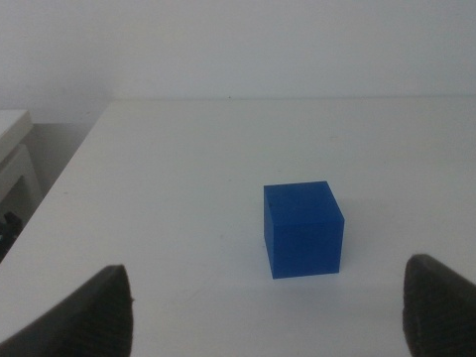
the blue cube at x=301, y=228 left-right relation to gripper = right
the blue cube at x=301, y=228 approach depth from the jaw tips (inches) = 7
